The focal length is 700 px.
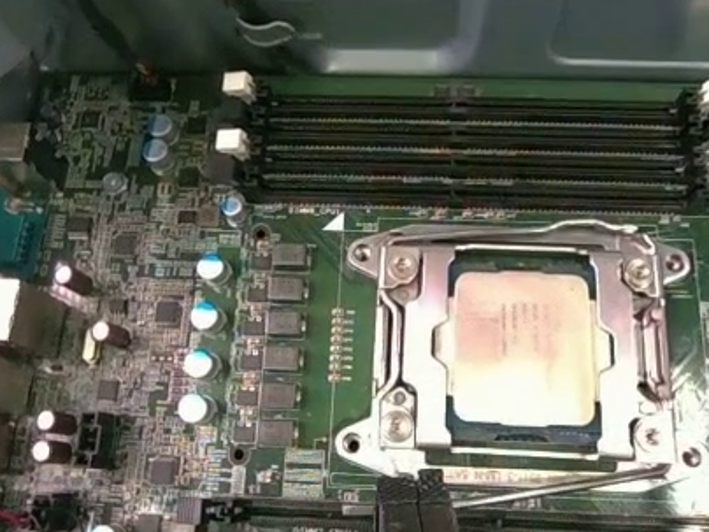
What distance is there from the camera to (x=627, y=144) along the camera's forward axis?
0.214 meters

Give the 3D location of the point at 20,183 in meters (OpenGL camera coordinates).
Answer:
(-0.105, 0.026, -0.219)

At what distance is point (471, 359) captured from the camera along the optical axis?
7.70 inches

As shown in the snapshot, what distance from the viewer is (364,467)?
19.6 cm

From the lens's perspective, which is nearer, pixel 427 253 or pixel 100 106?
pixel 427 253

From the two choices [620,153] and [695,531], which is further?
[620,153]

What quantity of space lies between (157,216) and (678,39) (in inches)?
6.71

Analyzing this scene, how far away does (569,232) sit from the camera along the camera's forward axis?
0.210 metres

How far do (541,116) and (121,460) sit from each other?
0.535ft

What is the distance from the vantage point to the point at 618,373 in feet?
0.631

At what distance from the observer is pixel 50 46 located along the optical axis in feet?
0.644

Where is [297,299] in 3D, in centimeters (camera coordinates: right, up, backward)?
(-1.7, -1.0, -20.7)

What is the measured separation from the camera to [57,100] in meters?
0.236

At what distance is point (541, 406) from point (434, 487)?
0.052 meters

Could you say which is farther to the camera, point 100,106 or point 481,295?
point 100,106

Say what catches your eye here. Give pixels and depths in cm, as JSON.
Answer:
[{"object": "thin metal locking lever", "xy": [569, 487], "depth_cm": 19.0}, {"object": "small flat square cpu", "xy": [520, 336], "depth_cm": 19.6}, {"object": "cpu cover", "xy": [639, 316], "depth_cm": 19.8}]

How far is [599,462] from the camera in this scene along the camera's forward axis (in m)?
0.190

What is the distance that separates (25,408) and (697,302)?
7.86 inches
